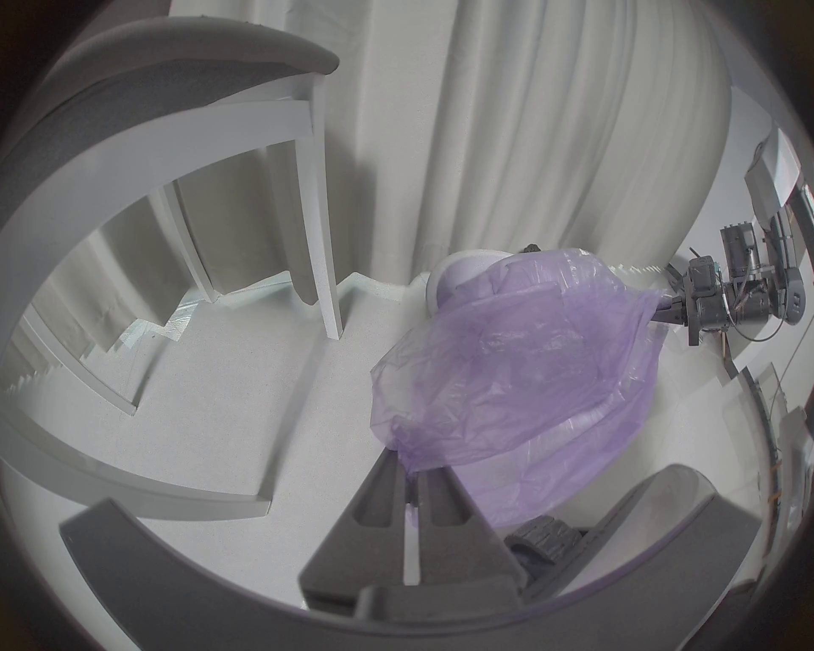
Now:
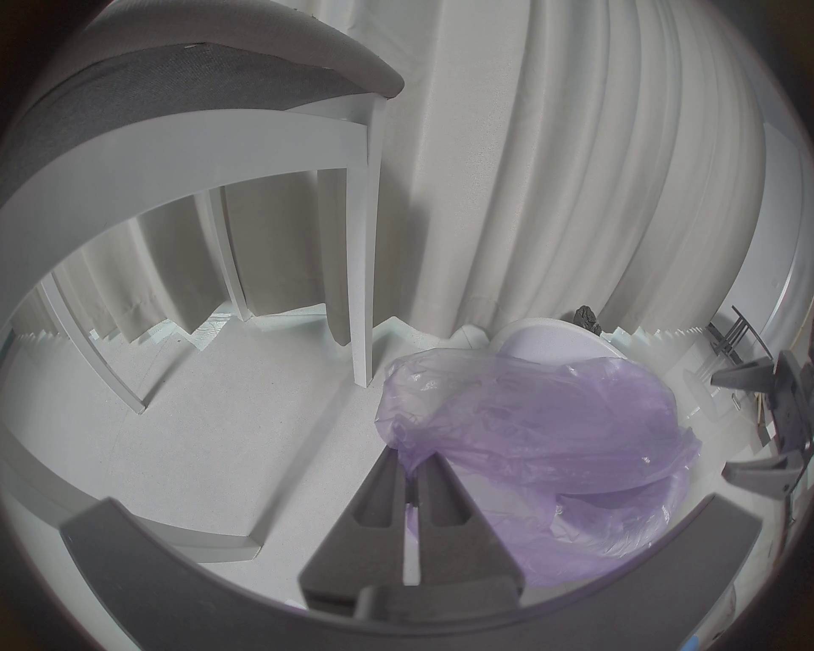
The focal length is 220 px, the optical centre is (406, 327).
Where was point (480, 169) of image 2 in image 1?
[418, 125]
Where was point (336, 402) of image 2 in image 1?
[314, 357]
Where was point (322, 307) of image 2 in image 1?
[286, 274]
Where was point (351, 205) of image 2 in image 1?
[301, 171]
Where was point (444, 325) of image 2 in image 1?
[402, 272]
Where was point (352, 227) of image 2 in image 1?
[304, 191]
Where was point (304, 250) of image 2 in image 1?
[261, 222]
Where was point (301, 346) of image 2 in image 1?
[272, 315]
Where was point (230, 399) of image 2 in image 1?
[215, 376]
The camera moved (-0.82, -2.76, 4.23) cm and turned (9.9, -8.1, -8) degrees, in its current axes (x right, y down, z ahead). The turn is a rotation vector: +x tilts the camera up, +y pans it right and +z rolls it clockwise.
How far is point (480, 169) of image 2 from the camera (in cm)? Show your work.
Match in image 1: (418, 125)
Lens distortion: too large to triangulate
Depth by eye ≈ 28.4 cm
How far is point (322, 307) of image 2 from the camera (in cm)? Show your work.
Match in image 1: (286, 274)
Lens distortion: too large to triangulate
Depth by eye ≈ 55.1 cm
